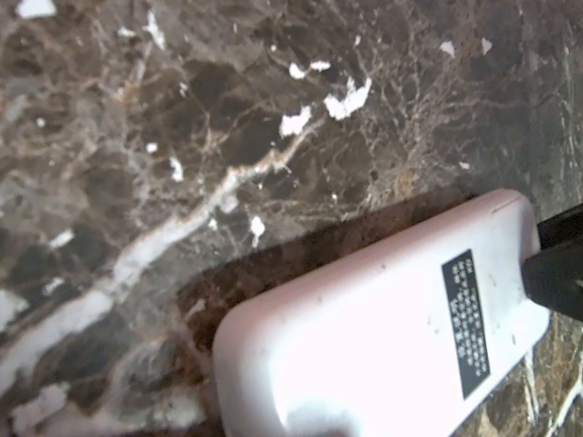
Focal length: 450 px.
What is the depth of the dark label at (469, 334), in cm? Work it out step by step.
True size ≈ 3.6 cm
Edges: (456, 257), (478, 385)
Apparent size = √((478 - 456)² + (385 - 257)²) = 130 px
Distance = focal length × true size / apparent size = 450 × 3.6 / 130 = 12.5 cm
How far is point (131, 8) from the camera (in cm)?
9.1
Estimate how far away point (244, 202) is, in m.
0.10
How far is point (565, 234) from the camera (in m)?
0.16
